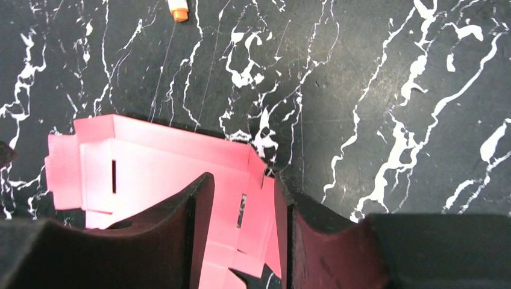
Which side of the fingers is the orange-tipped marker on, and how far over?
My estimate is 0.05 m to the left.

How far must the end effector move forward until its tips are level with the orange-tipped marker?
0.11 m more.

